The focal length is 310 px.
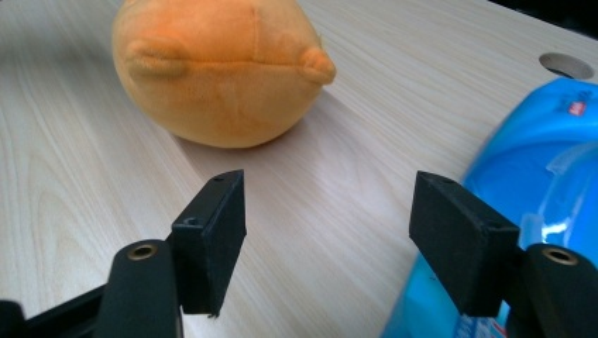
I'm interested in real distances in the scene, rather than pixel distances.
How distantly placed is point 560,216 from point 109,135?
0.919 ft

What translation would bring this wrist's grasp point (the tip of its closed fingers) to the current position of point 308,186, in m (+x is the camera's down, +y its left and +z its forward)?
(0.003, 0.002, 0.095)

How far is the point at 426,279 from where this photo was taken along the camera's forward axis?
0.117 m

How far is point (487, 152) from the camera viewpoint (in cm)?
16.2

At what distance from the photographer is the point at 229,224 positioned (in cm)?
8.1

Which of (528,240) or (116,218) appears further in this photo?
(116,218)

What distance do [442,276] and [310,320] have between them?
92 mm

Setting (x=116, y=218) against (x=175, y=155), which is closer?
(x=116, y=218)

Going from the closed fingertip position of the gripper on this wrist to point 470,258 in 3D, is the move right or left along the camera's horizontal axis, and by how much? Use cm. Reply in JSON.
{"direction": "right", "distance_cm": 3.1}

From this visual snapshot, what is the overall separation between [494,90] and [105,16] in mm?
431

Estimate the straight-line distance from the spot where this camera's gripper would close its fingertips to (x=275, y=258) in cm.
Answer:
7.9

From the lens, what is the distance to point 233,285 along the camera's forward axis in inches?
6.52

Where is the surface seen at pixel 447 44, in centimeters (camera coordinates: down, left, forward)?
(-13.7, -16.3, 33.1)

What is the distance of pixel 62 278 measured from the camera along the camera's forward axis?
0.545 ft

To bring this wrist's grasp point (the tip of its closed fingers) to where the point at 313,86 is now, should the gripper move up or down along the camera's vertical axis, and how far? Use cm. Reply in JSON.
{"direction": "up", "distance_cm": 6.1}

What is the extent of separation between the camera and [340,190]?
8.09 inches

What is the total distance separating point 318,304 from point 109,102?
0.781 feet

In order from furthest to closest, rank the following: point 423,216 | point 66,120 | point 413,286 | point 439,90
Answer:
point 439,90
point 66,120
point 413,286
point 423,216

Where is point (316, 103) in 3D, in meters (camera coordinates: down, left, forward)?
(-0.057, -0.016, 0.263)

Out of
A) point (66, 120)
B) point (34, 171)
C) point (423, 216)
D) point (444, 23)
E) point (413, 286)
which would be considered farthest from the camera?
point (444, 23)

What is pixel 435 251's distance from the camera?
0.285ft

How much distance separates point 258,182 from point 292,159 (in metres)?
0.031

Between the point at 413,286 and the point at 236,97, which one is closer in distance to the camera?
the point at 413,286

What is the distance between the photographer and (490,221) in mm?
69

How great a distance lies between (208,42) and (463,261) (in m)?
0.149

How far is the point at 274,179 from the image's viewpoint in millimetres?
211

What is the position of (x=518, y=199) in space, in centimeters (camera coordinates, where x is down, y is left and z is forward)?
(1.3, -9.6, 13.2)
